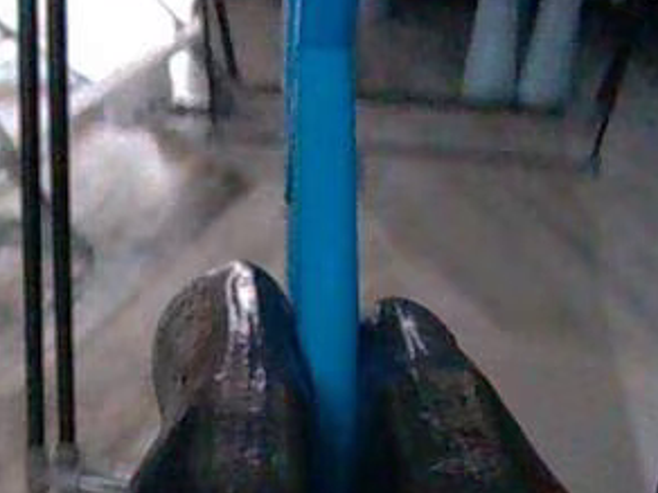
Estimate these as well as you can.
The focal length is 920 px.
Question: I'm trying to figure out if point (212, 485) or point (339, 194) is closer to the camera. Which? Reply in plain English.
Answer: In the depth comparison of point (212, 485) and point (339, 194), the closer one is point (212, 485).

Question: I'm trying to figure out if point (492, 485) or point (203, 120) is closer to the camera. Which? Reply in plain English.
Answer: In the depth comparison of point (492, 485) and point (203, 120), the closer one is point (492, 485).

Question: I'm trying to figure out if point (348, 296) or point (3, 478) is closer to the camera. Which? Reply in plain English.
Answer: In the depth comparison of point (348, 296) and point (3, 478), the closer one is point (348, 296).

Question: I want to know how far point (203, 120) is from point (339, 253). Reply in plain English.
Answer: Straight-line distance, point (203, 120) to point (339, 253): 1265 mm.

Question: How far off is point (339, 253) from whoever took this picture? Reply in plain English.
Answer: Along the camera's viewing axis, point (339, 253) is 83 mm out.

Question: need distance point (348, 296) to point (492, 485)
Reply in plain English.
Answer: distance from point (348, 296) to point (492, 485) is roughly 24 mm

